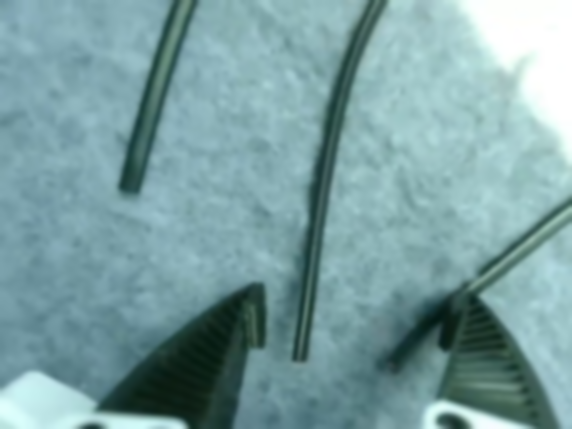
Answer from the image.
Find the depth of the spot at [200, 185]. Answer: About 4.4 inches.
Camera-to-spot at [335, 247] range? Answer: About 4.6 inches.
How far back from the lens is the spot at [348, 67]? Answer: About 4.2 inches.
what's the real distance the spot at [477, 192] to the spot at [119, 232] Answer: About 4.1 inches.
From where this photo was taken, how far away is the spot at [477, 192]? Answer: About 4.7 inches.
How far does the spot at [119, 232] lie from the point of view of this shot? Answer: About 4.4 inches.
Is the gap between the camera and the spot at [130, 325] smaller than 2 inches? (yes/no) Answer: No.
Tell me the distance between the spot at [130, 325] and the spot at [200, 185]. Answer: About 1.8 inches.
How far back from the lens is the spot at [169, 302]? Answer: About 4.6 inches.
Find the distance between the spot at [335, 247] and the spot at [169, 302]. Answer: About 2.0 inches.
